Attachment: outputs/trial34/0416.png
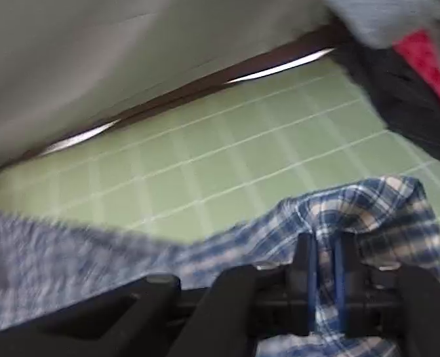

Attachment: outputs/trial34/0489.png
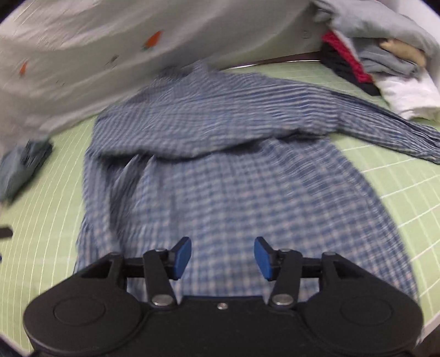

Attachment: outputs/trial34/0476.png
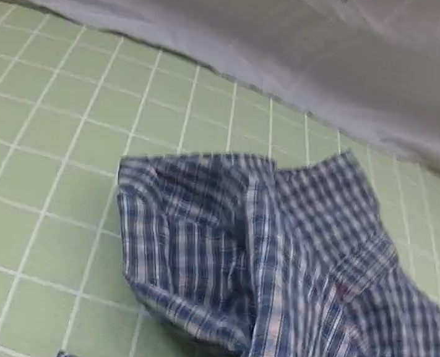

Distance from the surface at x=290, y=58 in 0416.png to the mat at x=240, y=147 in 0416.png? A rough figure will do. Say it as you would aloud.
one hundred nine millimetres
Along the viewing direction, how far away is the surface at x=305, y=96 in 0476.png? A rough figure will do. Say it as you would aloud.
four hundred sixty-eight millimetres
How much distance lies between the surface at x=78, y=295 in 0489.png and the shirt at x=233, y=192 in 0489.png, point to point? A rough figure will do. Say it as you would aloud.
two hundred five millimetres
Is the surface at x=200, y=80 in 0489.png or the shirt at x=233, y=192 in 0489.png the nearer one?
the shirt at x=233, y=192 in 0489.png
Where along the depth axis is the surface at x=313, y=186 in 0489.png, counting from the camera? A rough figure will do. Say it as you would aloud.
two hundred twenty-one millimetres
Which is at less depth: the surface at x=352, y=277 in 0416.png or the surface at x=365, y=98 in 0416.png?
the surface at x=352, y=277 in 0416.png
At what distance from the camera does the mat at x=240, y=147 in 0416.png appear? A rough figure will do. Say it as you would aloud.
three hundred seventy-one millimetres
